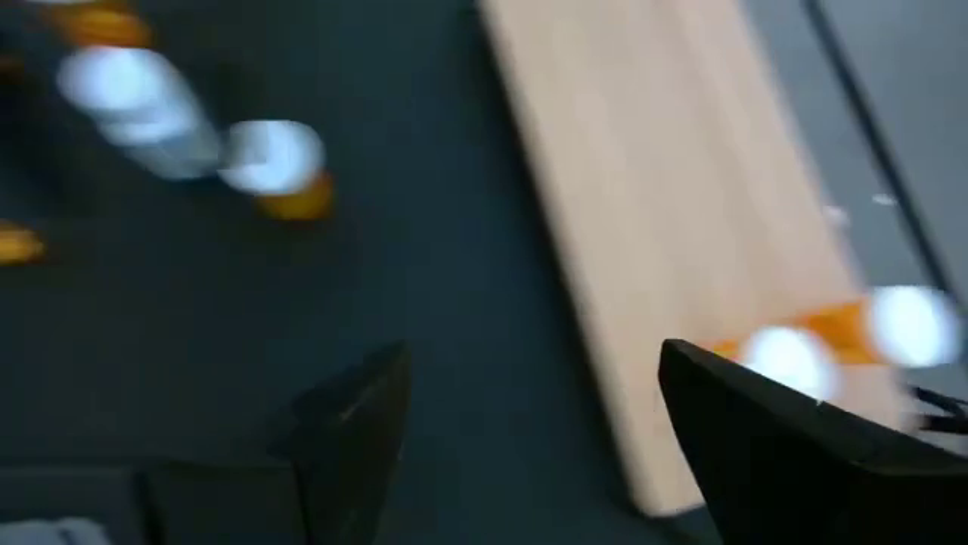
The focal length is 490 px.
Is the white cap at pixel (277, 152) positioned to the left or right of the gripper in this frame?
left

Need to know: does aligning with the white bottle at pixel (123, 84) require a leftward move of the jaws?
yes

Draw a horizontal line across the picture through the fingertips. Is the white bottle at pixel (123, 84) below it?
no

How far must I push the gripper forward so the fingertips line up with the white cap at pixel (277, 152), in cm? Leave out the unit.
20.0

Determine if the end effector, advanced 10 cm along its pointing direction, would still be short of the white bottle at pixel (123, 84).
yes

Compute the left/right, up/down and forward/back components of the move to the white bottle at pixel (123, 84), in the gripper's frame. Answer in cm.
left: 21.2, then up: 6.0, then forward: 19.3

